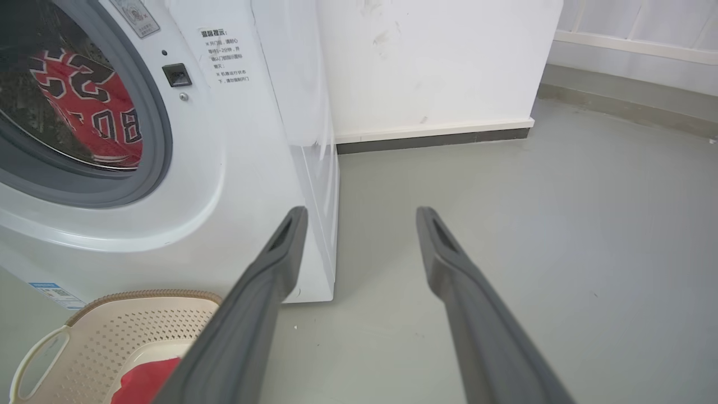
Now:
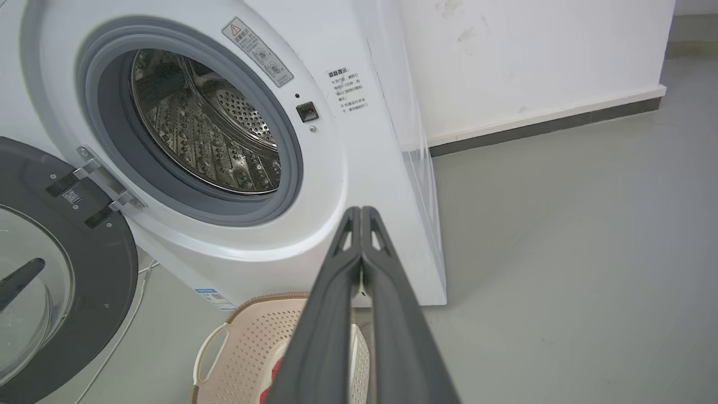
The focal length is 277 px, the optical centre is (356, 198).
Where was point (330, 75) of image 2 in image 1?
[203, 34]
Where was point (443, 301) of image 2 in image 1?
[329, 297]
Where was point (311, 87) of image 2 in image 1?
[180, 45]
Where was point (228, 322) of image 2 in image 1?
[68, 324]
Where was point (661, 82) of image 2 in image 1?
[531, 115]
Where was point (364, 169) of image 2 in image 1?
[245, 153]
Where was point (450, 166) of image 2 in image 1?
[354, 165]
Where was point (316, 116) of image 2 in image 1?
[188, 83]
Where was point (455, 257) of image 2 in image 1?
[348, 254]
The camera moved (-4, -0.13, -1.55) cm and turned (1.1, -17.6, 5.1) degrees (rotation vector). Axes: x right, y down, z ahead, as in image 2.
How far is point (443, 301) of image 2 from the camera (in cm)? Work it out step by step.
Same point in image 1: (329, 297)
Lens distortion: small
With the camera's turn undone = (329, 297) rotated by (-1.1, 17.6, -5.1) degrees = (425, 304)
Shift in x = 425 - 443 = -18 px
Pixels from centre = 425 - 356 = 69 px
Depth = (focal length * move right - pixels from centre * move ahead) / shift = (277 * (-4) - 69 * (-1.55)) / (-18) = (-1108 - (-106.95)) / (-18) = -1001.05 / (-18) = 55.6 cm
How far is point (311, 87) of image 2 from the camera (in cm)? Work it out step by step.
Same point in image 1: (180, 45)
Lens distortion: small
With the camera's turn undone = (180, 45) rotated by (-1.1, 17.6, -5.1) degrees = (273, 82)
Shift in x = 273 - 311 = -38 px
Pixels from centre = 273 - 356 = -83 px
Depth = (focal length * move right - pixels from centre * move ahead) / shift = (277 * (-4) - (-83) * (-1.55)) / (-38) = (-1108 - 128.65) / (-38) = -1236.65 / (-38) = 32.5 cm
